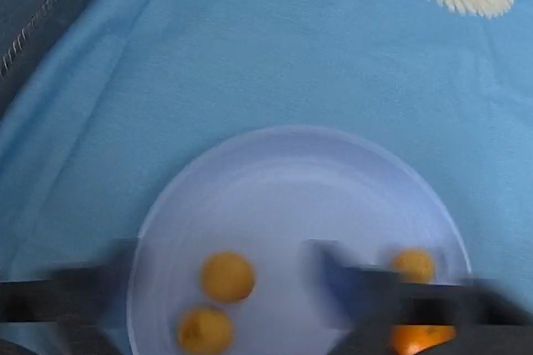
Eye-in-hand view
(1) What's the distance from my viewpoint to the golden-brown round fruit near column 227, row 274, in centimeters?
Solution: 19.8 cm or so.
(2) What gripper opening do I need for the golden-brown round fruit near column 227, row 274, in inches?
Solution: 1.1 in, roughly.
